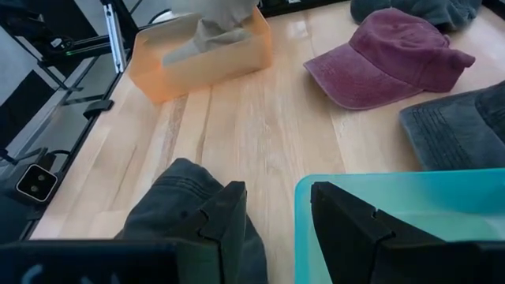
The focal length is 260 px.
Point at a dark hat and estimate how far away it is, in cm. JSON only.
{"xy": [453, 125], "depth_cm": 26.4}
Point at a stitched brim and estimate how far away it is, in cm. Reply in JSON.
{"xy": [357, 85], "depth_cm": 34.2}
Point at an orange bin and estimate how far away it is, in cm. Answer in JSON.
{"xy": [166, 82], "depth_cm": 43.8}
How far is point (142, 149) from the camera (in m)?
0.40
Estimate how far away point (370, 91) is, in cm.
34.1
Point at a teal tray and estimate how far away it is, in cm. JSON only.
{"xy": [450, 202], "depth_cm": 23.3}
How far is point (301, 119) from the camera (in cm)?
36.6
